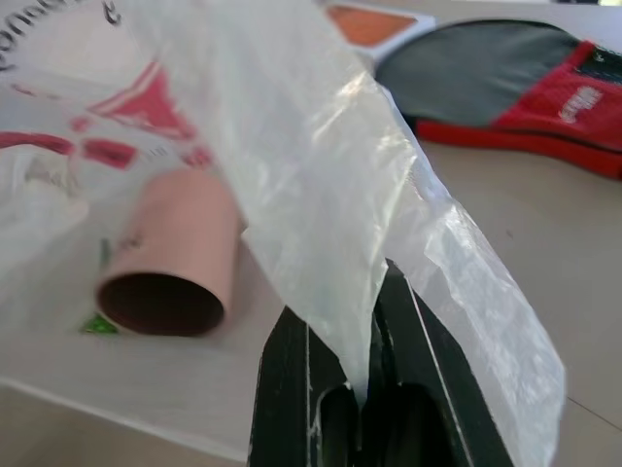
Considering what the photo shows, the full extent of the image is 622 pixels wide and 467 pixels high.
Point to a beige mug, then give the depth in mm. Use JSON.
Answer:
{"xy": [173, 265], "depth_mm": 209}

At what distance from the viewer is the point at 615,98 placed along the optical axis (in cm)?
27.7

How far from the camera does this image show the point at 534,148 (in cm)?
29.2

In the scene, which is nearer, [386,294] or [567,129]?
[386,294]

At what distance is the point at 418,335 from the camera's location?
6.3 centimetres

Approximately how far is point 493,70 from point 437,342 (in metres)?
0.361

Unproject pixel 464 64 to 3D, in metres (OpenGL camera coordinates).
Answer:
(0.151, 0.161, -0.362)

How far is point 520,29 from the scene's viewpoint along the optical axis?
0.374 meters

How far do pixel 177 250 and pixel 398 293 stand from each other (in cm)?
17.3

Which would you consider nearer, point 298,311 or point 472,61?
point 298,311

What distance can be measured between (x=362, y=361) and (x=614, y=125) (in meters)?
0.305

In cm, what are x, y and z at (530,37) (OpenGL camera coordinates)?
(21.6, 18.8, -36.3)

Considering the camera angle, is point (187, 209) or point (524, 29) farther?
point (524, 29)

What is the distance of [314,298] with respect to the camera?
0.222 feet

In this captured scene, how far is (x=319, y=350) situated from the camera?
0.201 feet

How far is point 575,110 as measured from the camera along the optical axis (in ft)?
0.933

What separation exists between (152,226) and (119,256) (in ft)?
0.082

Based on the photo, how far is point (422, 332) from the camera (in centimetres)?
6.3
